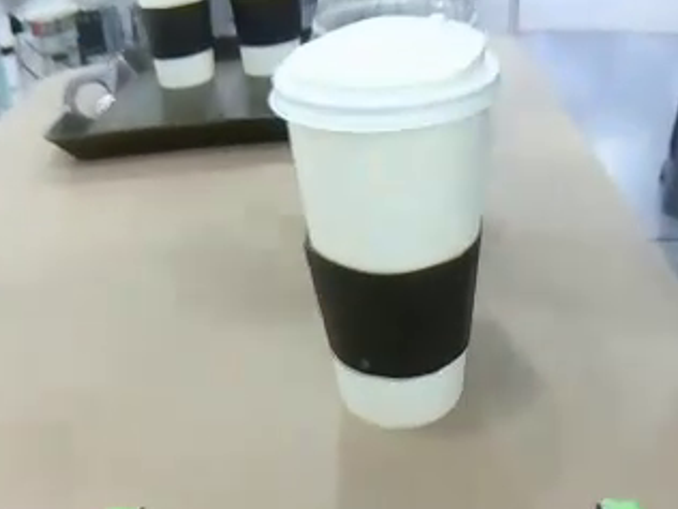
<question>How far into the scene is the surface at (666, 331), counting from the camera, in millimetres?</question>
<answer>Roughly 396 mm</answer>
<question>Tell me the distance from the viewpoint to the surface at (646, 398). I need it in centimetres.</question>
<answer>Roughly 35.3 cm</answer>
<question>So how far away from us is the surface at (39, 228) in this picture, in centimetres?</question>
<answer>Roughly 57.2 cm</answer>
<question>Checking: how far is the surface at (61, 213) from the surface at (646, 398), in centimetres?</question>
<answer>Roughly 44.9 cm</answer>
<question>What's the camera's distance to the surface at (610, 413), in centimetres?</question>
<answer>Roughly 34.8 cm</answer>
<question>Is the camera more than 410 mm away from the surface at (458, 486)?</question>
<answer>No</answer>
